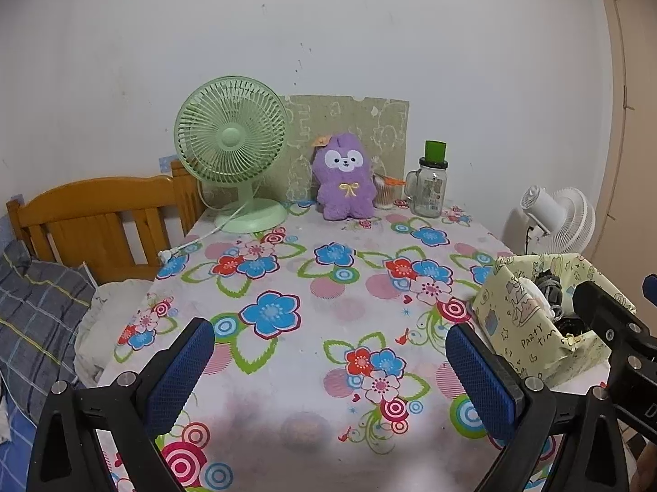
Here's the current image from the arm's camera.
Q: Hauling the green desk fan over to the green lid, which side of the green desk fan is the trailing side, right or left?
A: left
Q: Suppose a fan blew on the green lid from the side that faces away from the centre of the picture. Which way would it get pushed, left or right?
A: left
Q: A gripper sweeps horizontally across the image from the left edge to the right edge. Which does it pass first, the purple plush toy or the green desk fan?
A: the green desk fan
